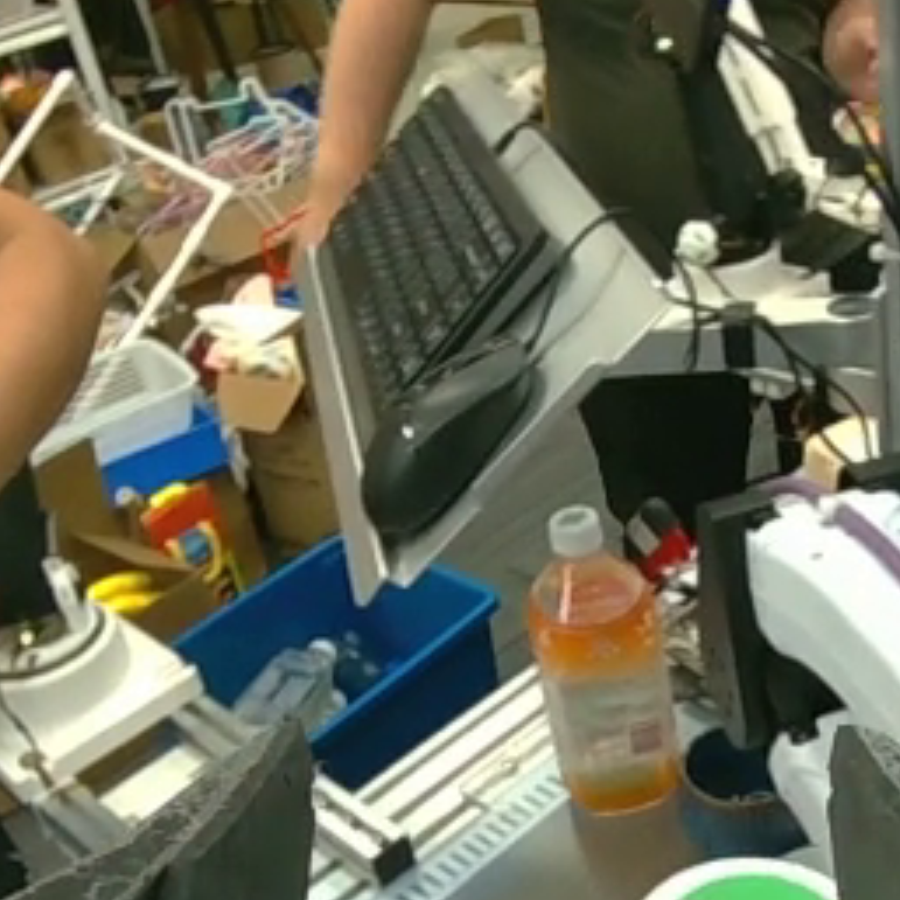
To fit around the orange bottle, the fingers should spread 7.6 cm.
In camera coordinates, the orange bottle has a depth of 81.0 cm.
